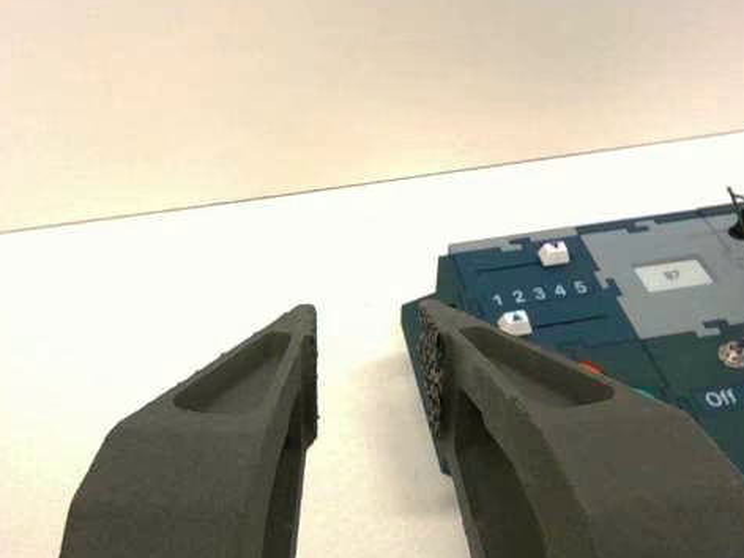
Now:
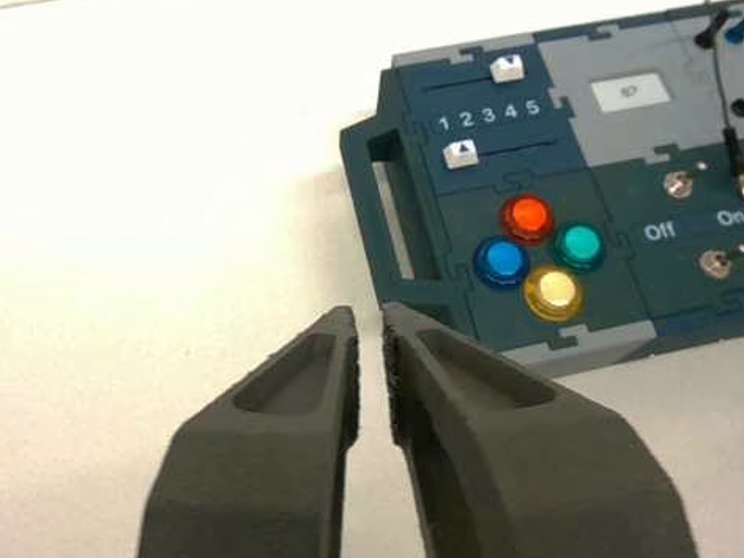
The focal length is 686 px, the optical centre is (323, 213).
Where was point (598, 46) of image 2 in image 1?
[637, 237]
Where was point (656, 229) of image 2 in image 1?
[716, 396]
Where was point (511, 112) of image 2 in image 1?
[561, 291]
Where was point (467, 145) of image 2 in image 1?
[520, 315]
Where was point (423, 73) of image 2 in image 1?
[476, 258]
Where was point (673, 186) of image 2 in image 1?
[728, 356]
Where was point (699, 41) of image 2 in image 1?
[732, 233]
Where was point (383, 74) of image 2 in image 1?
[441, 260]
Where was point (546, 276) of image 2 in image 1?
hidden
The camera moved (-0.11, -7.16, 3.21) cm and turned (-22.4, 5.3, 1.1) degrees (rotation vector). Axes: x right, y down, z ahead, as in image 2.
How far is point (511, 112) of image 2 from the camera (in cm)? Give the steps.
In image 1: (561, 291)
Lens distortion: small
Without the rotation = (561, 291) rotated by (22.4, -5.3, -1.1) degrees = (497, 15)
Shift in y = 15 − 112 = -97 px
Pixels from centre = 15 − 213 = -198 px
Depth = (focal length × move down − pixels from centre × move ahead) / shift = (686 × (-7.16) − (-198) × 3.21) / (-97) = (-4911.76 − (-635.58)) / (-97) = -4276.18 / (-97) = 44.1 cm
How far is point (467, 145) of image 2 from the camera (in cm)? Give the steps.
In image 1: (520, 315)
Lens distortion: small
Without the rotation = (520, 315) rotated by (22.4, -5.3, -1.1) degrees = (455, 40)
Shift in y = 40 − 145 = -105 px
Pixels from centre = 40 − 213 = -173 px
Depth = (focal length × move down − pixels from centre × move ahead) / shift = (686 × (-7.16) − (-173) × 3.21) / (-105) = (-4911.76 − (-555.33)) / (-105) = -4356.43 / (-105) = 41.5 cm
